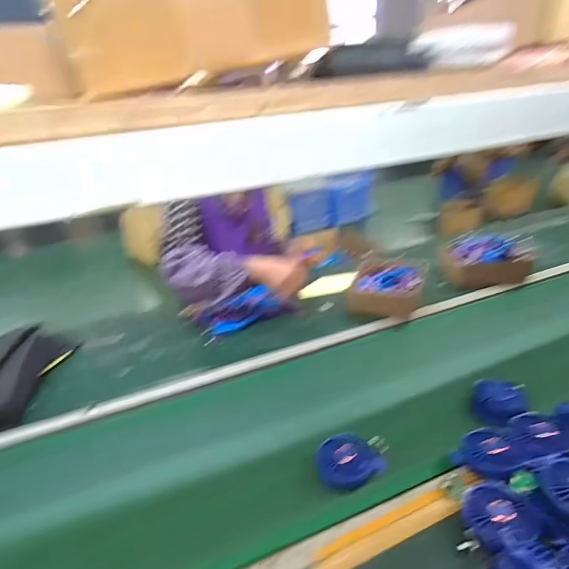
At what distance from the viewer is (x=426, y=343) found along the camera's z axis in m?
1.347

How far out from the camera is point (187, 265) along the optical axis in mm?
991

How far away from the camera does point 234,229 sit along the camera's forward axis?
1193 mm

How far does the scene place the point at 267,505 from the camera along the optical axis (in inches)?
25.32

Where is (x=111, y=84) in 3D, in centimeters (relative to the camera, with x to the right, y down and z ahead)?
(-12.6, -14.1, 30.6)

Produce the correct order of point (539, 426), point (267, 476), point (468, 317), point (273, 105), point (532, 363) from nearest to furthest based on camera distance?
point (273, 105)
point (539, 426)
point (267, 476)
point (532, 363)
point (468, 317)

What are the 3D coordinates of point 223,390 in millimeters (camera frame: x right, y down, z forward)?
(-116, 206, 711)

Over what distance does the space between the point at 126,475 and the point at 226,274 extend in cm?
51.7

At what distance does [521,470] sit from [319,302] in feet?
2.098

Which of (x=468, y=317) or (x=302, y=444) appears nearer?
(x=302, y=444)

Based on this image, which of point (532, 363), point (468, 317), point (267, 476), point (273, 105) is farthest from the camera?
point (468, 317)

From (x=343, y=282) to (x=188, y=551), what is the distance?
75.4 cm

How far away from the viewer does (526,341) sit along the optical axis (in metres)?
1.031

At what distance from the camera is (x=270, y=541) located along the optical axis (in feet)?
2.023

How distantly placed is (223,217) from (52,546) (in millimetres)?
893

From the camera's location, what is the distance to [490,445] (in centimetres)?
54.3

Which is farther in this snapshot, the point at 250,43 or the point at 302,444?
the point at 302,444

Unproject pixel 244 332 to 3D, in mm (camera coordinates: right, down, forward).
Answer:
(-107, 135, 1016)

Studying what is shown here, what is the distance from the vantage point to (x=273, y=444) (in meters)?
0.682

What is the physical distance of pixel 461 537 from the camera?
1.488 feet

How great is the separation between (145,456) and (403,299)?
0.718 m

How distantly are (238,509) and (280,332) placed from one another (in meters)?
0.500

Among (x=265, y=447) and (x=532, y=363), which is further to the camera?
(x=532, y=363)
